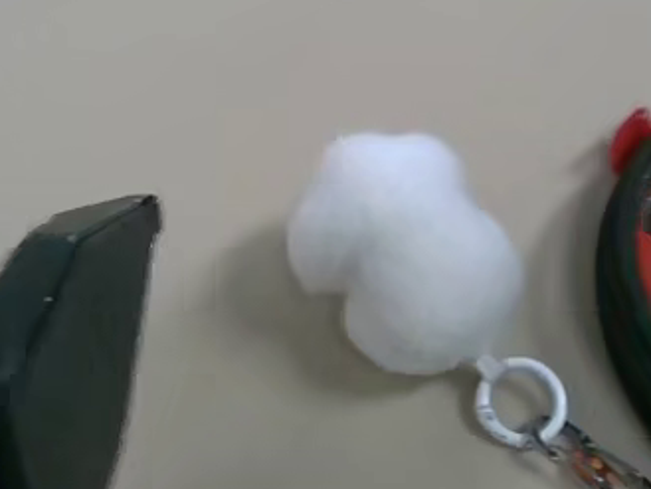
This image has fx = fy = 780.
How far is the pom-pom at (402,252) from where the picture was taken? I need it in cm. 18.2cm
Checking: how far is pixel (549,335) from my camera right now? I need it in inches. 8.3in
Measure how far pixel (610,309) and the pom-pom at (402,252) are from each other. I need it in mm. 58mm
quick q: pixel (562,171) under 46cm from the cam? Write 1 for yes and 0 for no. 1
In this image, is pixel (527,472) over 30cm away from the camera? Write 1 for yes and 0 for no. 0
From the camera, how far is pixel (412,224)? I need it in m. 0.182m
